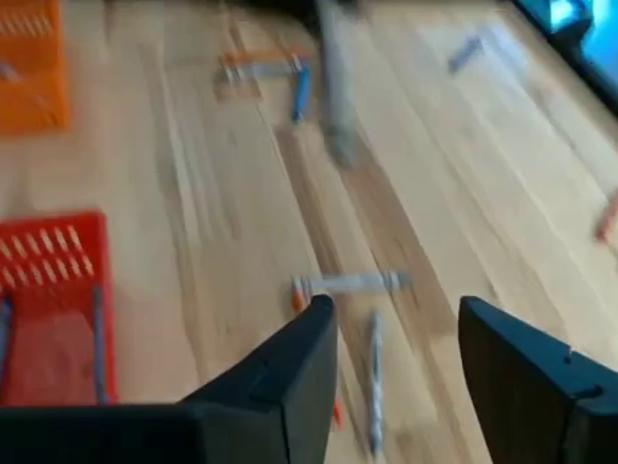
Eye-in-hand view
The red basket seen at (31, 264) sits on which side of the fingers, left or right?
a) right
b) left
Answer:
b) left
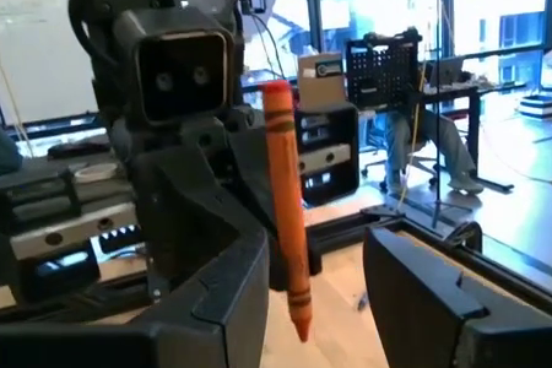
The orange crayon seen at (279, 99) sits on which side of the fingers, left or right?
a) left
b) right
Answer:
a) left
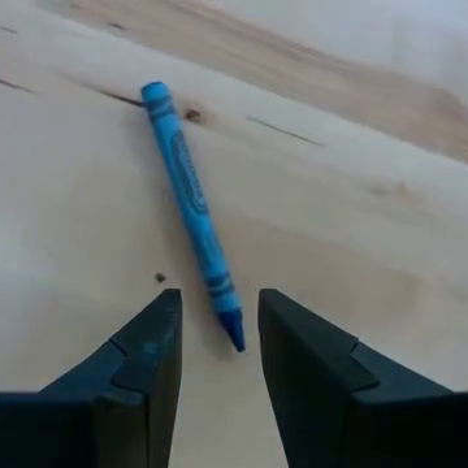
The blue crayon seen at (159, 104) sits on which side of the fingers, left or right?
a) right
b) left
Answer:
b) left
